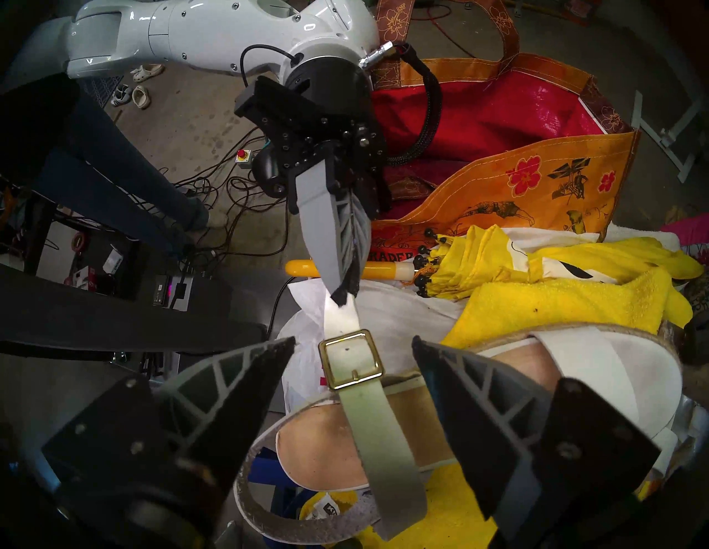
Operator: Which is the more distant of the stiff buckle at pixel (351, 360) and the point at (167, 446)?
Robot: The stiff buckle at pixel (351, 360) lies farther out.
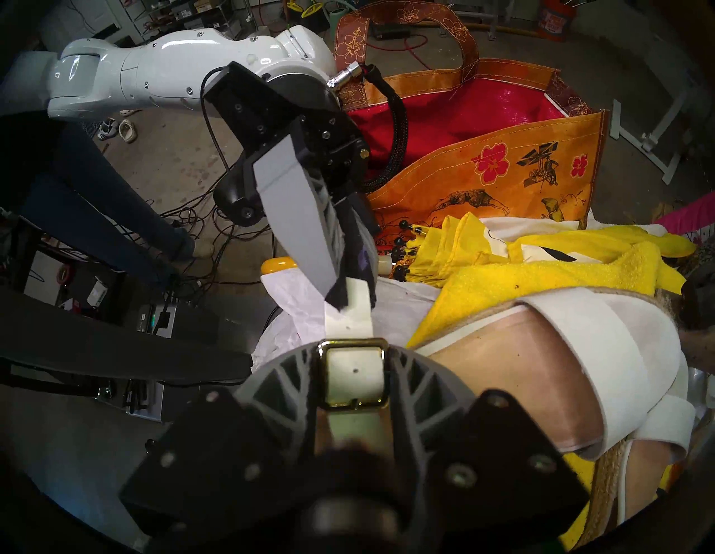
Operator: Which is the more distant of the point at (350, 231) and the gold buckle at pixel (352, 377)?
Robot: The point at (350, 231) lies farther out.
